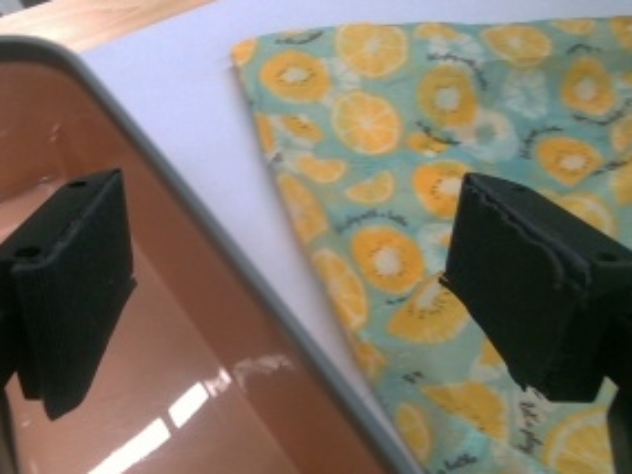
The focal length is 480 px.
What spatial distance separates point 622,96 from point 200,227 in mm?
356

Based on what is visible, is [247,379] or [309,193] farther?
[309,193]

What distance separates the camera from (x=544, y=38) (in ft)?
1.227

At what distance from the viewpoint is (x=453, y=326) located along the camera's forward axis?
9.16 inches

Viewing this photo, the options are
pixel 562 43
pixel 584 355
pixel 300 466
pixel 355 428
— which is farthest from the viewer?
pixel 562 43

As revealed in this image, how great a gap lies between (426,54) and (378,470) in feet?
0.940

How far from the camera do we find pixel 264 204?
284mm

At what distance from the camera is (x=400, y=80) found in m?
0.336

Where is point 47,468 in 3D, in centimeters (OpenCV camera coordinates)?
(-11.2, 9.7, 18.7)

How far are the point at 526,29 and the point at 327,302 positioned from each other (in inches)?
10.50

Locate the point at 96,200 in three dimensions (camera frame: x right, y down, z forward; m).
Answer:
(-0.042, -0.007, 0.088)

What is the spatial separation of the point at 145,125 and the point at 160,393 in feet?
0.566

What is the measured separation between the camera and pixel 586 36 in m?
0.380

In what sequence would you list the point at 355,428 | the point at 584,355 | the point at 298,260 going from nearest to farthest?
the point at 584,355 → the point at 355,428 → the point at 298,260

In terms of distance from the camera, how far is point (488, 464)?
0.213 m

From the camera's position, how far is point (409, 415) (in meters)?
0.224

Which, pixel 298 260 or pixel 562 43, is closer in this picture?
pixel 298 260

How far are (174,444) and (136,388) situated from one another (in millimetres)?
31

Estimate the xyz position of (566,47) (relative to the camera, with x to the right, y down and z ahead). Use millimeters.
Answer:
(181, -138, 376)

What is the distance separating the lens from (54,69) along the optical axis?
0.205 meters

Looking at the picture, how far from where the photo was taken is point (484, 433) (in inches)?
8.57

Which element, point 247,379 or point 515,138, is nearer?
point 247,379

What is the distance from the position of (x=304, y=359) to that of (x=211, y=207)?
0.148 metres
